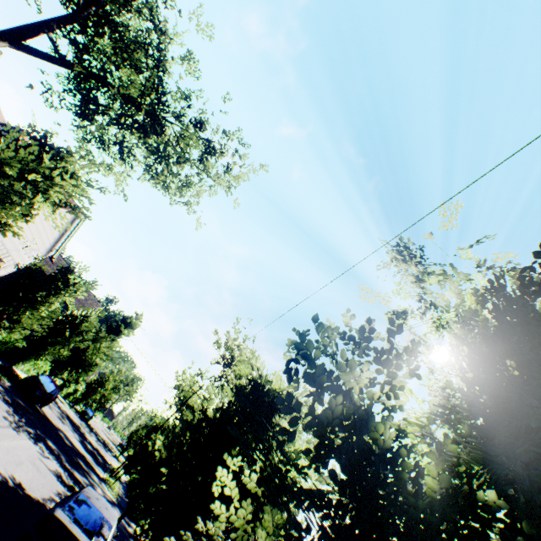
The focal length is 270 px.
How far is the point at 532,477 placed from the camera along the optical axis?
1870mm

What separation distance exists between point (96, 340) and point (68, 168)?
72.2 feet

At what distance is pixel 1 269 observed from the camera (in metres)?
28.9

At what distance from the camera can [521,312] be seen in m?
1.16

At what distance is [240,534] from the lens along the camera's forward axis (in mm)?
1519

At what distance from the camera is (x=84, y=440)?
29.8m

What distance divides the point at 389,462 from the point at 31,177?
10.8m

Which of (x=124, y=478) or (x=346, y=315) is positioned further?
(x=124, y=478)

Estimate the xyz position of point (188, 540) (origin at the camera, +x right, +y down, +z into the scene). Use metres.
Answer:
(-0.45, 1.50, 1.51)

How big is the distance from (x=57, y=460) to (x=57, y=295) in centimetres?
939

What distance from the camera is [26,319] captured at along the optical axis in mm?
14070

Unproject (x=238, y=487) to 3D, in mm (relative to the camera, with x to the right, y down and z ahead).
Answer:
(-710, 4856, 6059)

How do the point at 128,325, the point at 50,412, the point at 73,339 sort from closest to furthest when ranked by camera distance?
the point at 73,339 < the point at 50,412 < the point at 128,325

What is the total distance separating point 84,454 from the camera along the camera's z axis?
24.0m

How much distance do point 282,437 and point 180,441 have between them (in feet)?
9.04

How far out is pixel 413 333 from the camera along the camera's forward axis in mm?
10016

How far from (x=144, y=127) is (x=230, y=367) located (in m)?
31.2

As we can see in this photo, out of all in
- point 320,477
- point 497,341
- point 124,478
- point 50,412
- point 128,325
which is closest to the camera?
point 497,341

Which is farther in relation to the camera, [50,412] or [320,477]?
[50,412]

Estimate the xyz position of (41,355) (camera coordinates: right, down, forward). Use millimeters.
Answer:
(-15863, 5894, 18766)

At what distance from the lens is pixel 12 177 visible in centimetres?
787

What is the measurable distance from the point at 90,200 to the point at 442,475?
37.9 ft

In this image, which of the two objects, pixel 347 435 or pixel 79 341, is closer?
pixel 347 435
